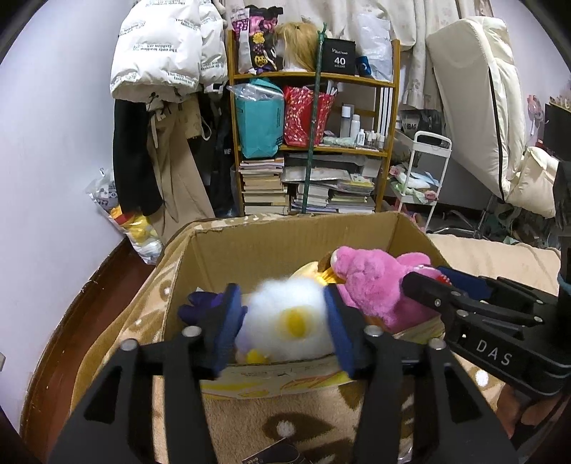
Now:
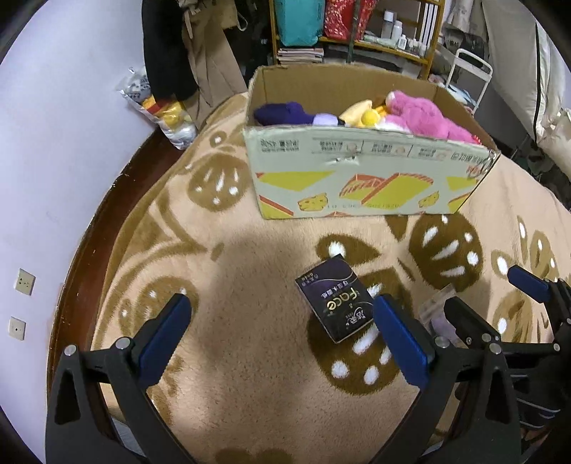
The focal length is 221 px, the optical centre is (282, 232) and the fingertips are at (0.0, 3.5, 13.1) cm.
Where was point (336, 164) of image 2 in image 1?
[268, 379]
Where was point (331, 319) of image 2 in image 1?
out of view
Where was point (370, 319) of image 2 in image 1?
out of view
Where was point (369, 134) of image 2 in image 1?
[296, 364]
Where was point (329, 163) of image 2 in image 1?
[260, 379]
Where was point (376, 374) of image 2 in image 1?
out of view
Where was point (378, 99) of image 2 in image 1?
[325, 257]
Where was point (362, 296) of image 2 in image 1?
out of view
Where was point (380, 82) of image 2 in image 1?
[332, 229]
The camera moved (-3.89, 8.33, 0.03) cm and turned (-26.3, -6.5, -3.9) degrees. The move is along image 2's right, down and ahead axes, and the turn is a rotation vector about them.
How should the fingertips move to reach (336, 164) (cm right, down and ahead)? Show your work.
Same point in image 1: (268, 379)
Lens distortion: too large to triangulate
Depth ≈ 15.4 cm
Right of the camera ≈ 4.0 cm
Down from the camera ≈ -5.1 cm
From the fingertips = (right, down, depth) − fingertips = (4.0, -5.1, 15.4) − (0.0, 3.5, 13.1) = (4.0, -8.6, 2.3) cm
Would closing now pinch that exact spot? no
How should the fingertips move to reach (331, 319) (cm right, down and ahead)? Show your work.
Same point in image 1: out of view, so can't triangulate
Depth ≈ 15.8 cm
Right of the camera ≈ 3.8 cm
Down from the camera ≈ 6.7 cm
From the fingertips = (right, down, depth) − fingertips = (3.8, 6.7, 15.8) − (0.0, 3.5, 13.1) = (3.8, 3.2, 2.7) cm
Would closing now pinch that exact spot? no
